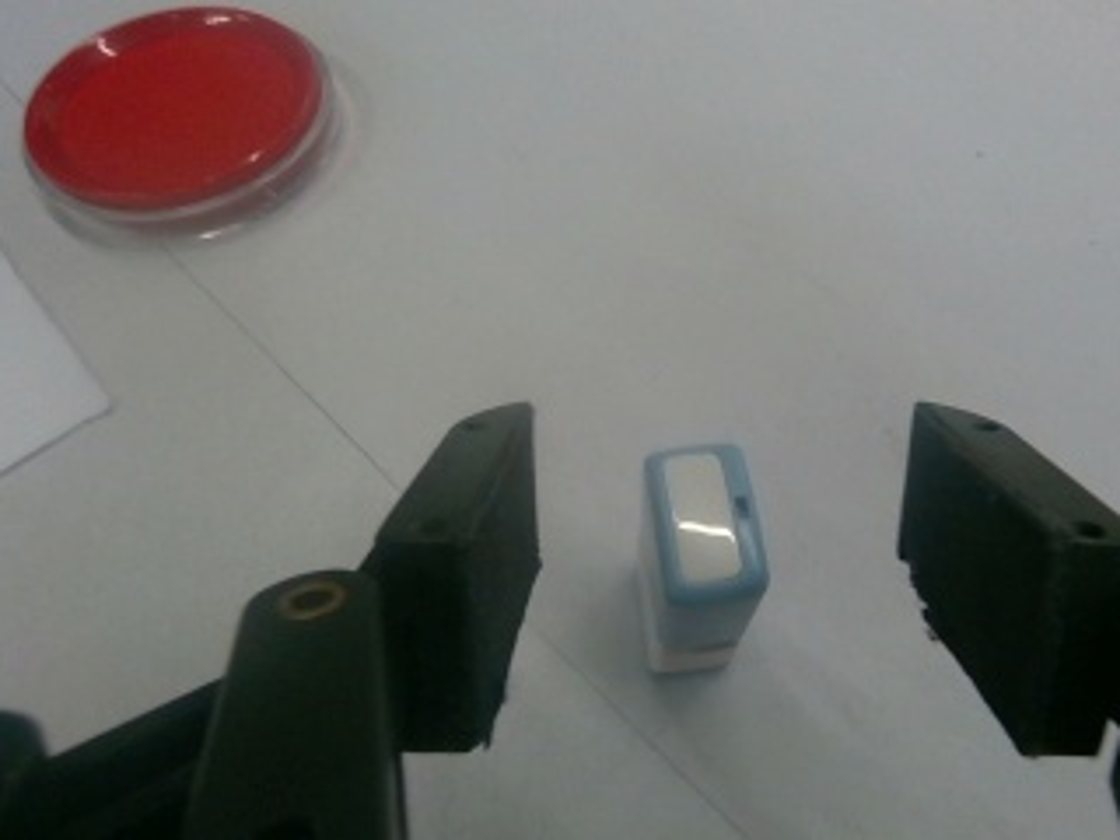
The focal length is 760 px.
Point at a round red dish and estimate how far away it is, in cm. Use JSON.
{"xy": [173, 110], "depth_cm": 20.5}
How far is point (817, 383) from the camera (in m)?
0.183
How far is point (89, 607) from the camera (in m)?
0.156
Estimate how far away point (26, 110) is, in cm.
20.1
